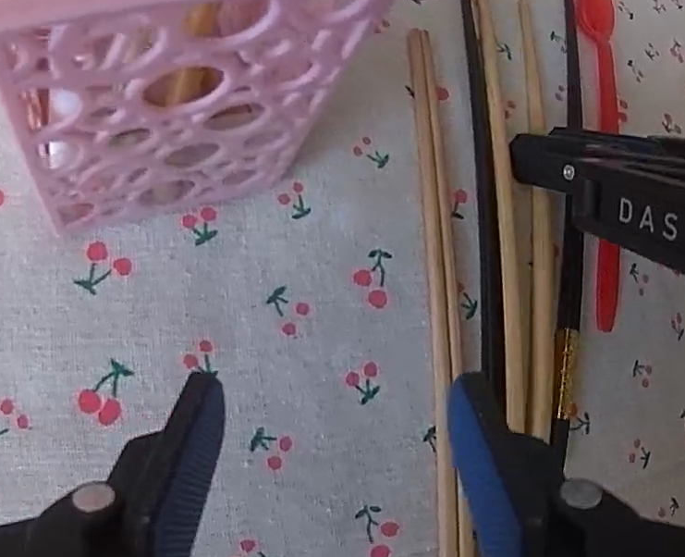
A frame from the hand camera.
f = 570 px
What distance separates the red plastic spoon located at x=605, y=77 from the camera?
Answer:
23.3 centimeters
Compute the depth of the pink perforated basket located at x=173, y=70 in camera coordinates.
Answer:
8.9 centimeters
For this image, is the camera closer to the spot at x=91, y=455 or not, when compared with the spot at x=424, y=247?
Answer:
Yes
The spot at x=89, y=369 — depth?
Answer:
14.1 centimeters
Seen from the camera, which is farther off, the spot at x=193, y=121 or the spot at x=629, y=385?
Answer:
The spot at x=629, y=385
